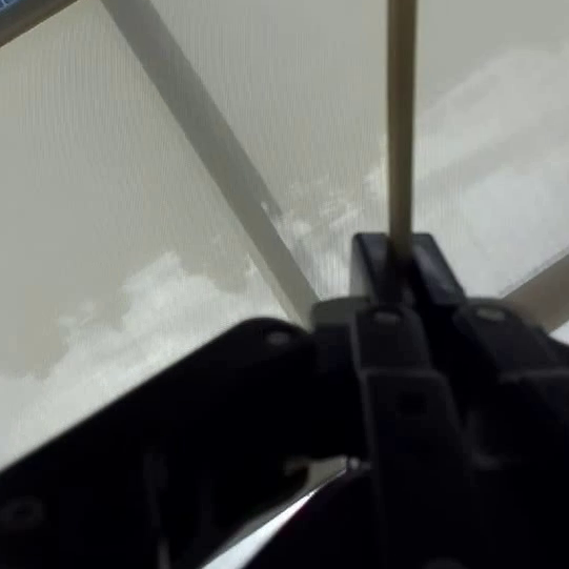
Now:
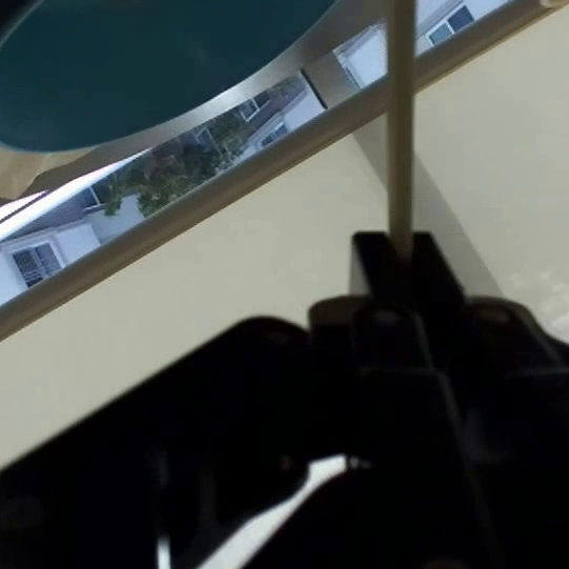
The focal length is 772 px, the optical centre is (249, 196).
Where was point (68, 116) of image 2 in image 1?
out of view
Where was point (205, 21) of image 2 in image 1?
out of view
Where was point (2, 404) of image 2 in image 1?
out of view
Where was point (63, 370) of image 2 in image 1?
out of view
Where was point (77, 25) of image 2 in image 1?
out of view
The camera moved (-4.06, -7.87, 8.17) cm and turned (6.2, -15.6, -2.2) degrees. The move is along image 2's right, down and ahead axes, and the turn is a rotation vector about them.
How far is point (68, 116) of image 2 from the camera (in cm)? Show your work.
Same point in image 1: out of view, so can't triangulate
Estimated depth ≈ 34.4 cm
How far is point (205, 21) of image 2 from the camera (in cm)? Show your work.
Same point in image 1: out of view, so can't triangulate
Estimated depth ≈ 37.5 cm
